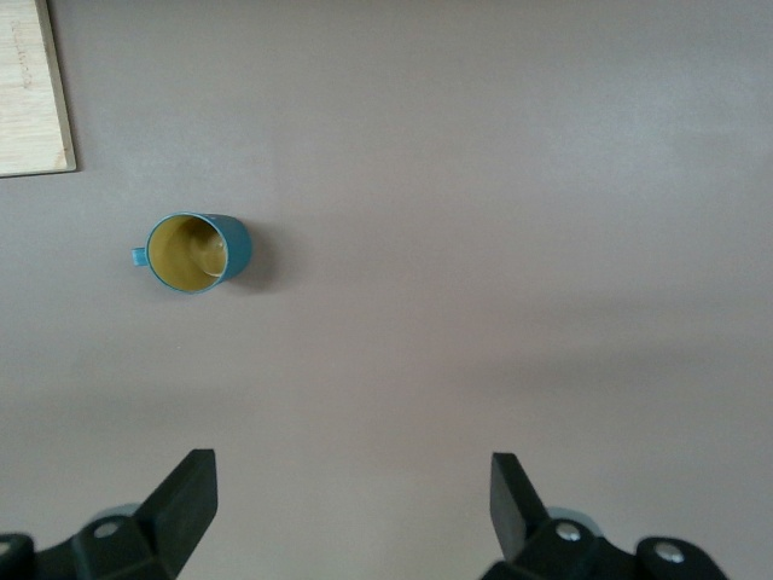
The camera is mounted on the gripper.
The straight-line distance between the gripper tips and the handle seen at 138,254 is 41 centimeters.
